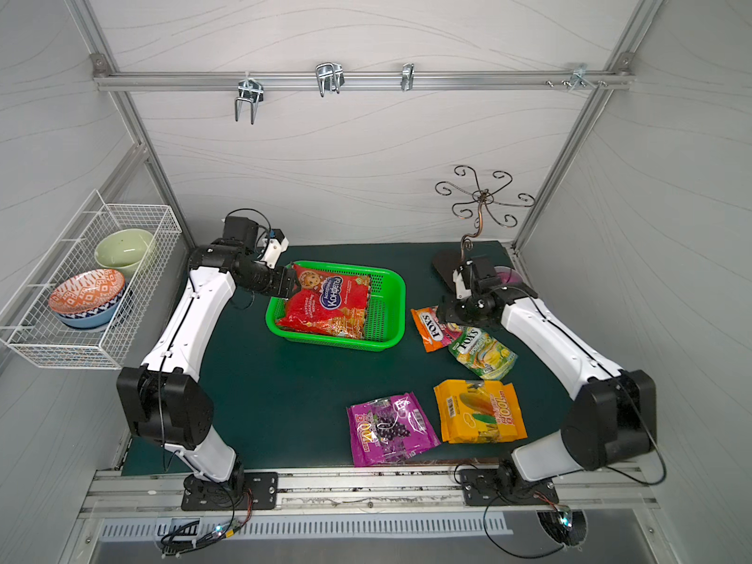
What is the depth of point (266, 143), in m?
0.977
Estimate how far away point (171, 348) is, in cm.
46.2
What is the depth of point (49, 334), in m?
0.624
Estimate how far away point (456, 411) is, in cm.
80.2
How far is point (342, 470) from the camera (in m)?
0.783
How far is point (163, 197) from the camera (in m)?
1.069
